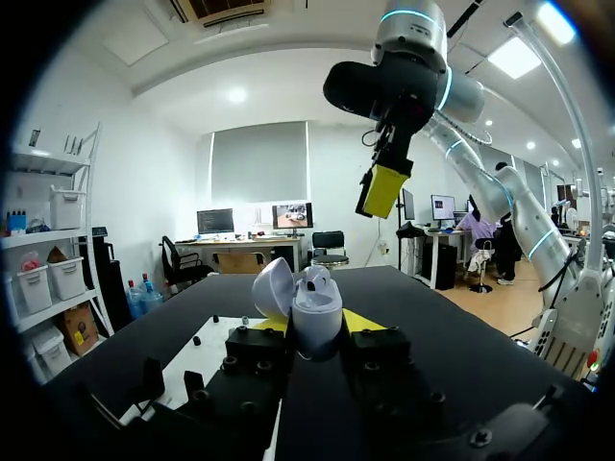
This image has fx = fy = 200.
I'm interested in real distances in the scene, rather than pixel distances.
Distance (the spot at pixel [295, 383], the spot at pixel [330, 229]): 2.7 m
Distance (the spot at pixel [310, 322], the spot at pixel [272, 103]): 2.8 m
Distance (the spot at pixel [426, 93], the spot at pixel [456, 303]): 2.2 m
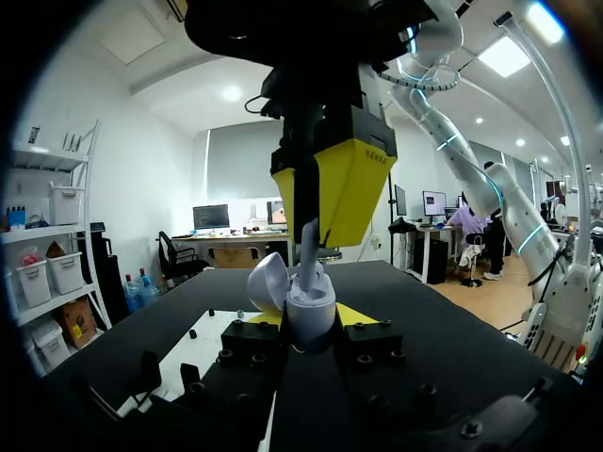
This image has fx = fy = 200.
Distance (the spot at pixel [411, 238], the spot at pixel [179, 200]): 3.4 m
Distance (the spot at pixel [476, 246], the spot at pixel [206, 133]): 4.2 m
Distance (the spot at pixel [310, 318], the spot at pixel [418, 210]): 3.1 m
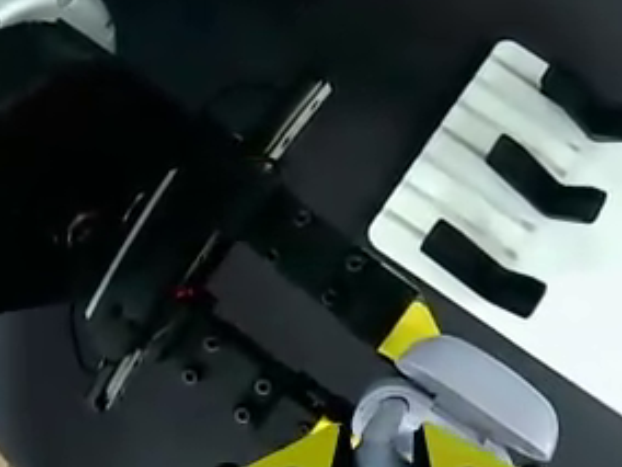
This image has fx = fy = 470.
Distance (the spot at pixel [128, 1], the spot at pixel [607, 235]): 0.4 m
Distance (the spot at pixel [353, 343], the spot at pixel [511, 264]): 0.1 m
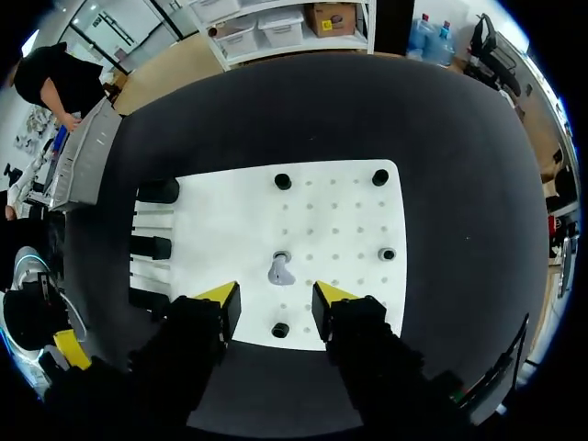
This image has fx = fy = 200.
Distance (the spot at pixel [176, 73], the spot at pixel [289, 357]): 2.2 m
Distance (the spot at pixel [369, 107], the spot at pixel [329, 173]): 0.1 m
